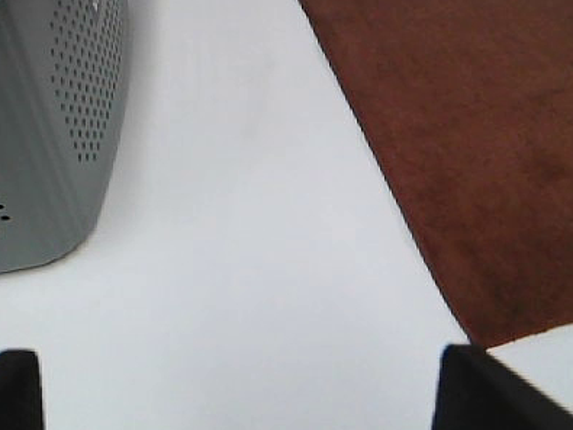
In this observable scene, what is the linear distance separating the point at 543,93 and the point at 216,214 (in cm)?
25.8

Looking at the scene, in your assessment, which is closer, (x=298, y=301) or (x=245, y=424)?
(x=245, y=424)

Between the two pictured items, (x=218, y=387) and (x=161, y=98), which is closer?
(x=218, y=387)

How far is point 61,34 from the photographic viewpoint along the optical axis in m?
0.401

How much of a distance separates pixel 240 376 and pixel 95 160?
173 mm

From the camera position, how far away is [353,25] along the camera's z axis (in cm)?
60.7

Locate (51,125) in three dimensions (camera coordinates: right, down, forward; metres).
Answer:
(-0.129, -0.049, 0.387)

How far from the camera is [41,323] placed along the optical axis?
42.9 cm

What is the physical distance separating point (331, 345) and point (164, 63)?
0.294 meters

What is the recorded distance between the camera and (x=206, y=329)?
42.2cm

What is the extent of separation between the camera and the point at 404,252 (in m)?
0.455

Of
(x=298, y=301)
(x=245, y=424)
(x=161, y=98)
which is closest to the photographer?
(x=245, y=424)

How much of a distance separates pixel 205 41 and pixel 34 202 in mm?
255

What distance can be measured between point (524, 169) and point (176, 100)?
0.259m

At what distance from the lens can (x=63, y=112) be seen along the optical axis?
1.323 feet

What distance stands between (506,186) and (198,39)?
282 mm

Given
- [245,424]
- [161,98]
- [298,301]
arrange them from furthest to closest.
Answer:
[161,98], [298,301], [245,424]

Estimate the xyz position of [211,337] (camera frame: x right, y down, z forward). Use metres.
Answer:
(-0.044, 0.072, 0.418)

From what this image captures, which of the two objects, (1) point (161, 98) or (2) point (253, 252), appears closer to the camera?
(2) point (253, 252)

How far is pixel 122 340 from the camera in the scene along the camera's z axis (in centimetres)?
41.9

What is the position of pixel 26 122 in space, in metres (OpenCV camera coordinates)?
(-0.135, -0.048, 0.366)

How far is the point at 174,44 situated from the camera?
60.4cm

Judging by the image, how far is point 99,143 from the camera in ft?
1.557
